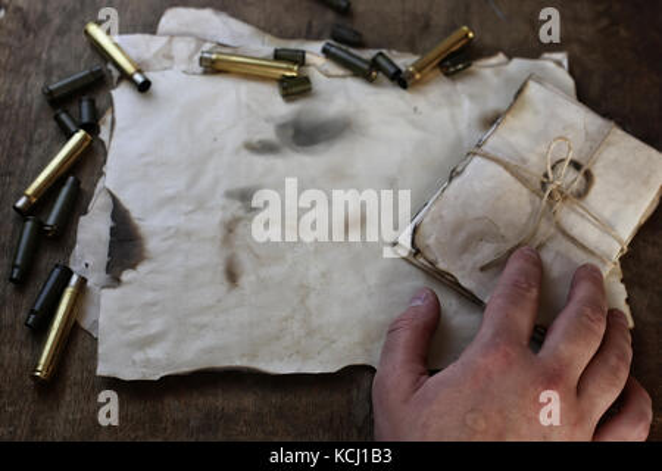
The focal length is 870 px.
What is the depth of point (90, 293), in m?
0.481
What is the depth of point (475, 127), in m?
0.509
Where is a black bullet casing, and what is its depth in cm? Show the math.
Location: (49, 298)
Endpoints: (33, 328), (65, 267)
Size in the image = √((65 - 33)² + (328 - 267)²) = 69 px
Real size ≈ 3.8 cm
Depth = focal length · real size / size in the image = 870 · 3.8 / 69 = 47.9 cm
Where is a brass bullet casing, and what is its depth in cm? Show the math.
Location: (59, 328)
Endpoints: (40, 380), (80, 275)
Size in the image = √((80 - 40)² + (380 - 275)²) = 112 px
Real size ≈ 6.0 cm
Depth = focal length · real size / size in the image = 870 · 6.0 / 112 = 46.6 cm
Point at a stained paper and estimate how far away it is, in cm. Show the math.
Location: (215, 190)
Endpoints: (83, 309), (559, 66)
Size in the image = √((559 - 83)² + (309 - 66)²) = 534 px
Real size ≈ 30.2 cm
Depth = focal length · real size / size in the image = 870 · 30.2 / 534 = 49.2 cm
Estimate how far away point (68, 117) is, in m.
0.507
